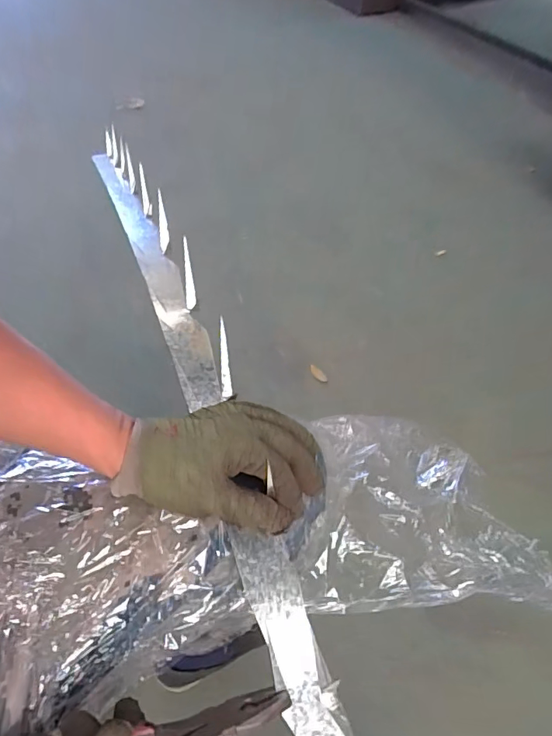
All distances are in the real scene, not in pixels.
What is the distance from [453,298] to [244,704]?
4.374 feet

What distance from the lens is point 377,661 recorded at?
2.459 feet

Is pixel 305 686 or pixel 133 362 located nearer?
pixel 305 686

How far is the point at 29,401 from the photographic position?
33.7cm

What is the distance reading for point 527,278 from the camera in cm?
155.7

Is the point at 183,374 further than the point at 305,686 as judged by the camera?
Yes

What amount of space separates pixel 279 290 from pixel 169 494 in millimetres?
1169

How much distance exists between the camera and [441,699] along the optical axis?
0.730 metres

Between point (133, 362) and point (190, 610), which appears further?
point (133, 362)

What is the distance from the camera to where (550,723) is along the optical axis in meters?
0.725

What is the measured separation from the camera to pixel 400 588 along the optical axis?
476 mm

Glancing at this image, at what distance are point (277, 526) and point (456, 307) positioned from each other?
4.009 ft

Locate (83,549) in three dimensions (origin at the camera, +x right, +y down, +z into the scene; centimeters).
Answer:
(-15.5, 14.6, 37.3)

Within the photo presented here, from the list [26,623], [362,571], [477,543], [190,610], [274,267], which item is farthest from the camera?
[274,267]

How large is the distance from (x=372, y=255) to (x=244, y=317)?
422 millimetres

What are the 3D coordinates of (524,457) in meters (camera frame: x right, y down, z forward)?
(0.509, 0.192, 1.053)

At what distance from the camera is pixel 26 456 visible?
16.31 inches

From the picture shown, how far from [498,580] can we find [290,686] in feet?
0.710

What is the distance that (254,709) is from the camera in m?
0.327

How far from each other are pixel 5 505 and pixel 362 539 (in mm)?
330

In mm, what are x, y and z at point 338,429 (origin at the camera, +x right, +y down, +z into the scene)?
(64, 68, 526)

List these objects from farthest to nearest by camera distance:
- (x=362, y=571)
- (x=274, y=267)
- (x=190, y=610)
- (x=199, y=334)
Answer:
(x=274, y=267), (x=199, y=334), (x=362, y=571), (x=190, y=610)

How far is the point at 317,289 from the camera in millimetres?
1524
